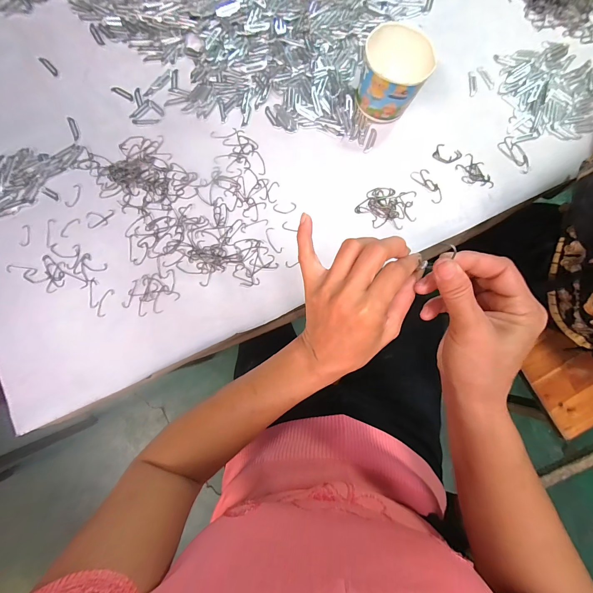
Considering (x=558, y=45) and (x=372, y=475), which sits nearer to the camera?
(x=372, y=475)

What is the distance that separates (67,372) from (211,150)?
368 millimetres

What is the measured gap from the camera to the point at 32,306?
39.0 cm

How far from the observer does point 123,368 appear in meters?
0.38

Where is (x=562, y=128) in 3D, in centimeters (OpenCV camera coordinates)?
(40.4, -25.5, 43.3)

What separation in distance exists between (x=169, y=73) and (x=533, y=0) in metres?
0.59

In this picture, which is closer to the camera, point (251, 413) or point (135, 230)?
point (251, 413)

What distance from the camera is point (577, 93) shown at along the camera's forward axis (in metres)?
0.44

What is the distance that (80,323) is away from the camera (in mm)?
390

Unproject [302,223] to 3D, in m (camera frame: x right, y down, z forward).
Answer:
(0.005, -0.062, 0.241)

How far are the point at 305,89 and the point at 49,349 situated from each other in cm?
51.6

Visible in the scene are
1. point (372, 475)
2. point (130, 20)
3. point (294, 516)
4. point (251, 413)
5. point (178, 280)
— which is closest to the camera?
point (294, 516)

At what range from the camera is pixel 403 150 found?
432mm

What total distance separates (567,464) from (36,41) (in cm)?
148.0

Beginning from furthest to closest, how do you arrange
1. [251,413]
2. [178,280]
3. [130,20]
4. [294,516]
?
1. [130,20]
2. [178,280]
3. [251,413]
4. [294,516]

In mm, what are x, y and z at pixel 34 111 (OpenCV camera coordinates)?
(-387, -273, 422)

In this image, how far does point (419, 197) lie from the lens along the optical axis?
41.9cm

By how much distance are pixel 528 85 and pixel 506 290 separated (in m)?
0.45

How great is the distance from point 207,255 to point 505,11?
2.015 ft

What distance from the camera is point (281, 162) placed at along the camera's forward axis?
427 mm

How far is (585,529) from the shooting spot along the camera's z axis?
107.9 centimetres

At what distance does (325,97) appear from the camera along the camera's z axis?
42.8 cm

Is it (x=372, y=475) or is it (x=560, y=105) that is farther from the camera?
(x=560, y=105)
